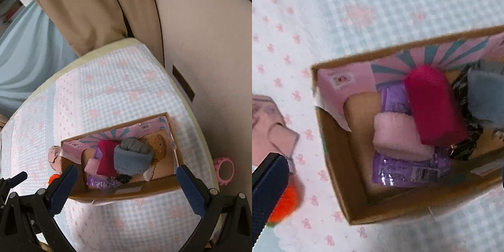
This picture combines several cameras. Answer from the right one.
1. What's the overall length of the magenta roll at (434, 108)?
Probably 10.7cm.
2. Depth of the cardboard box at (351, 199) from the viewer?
Around 25.3cm.
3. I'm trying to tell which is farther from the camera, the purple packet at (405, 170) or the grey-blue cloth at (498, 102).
I'd go with the purple packet.
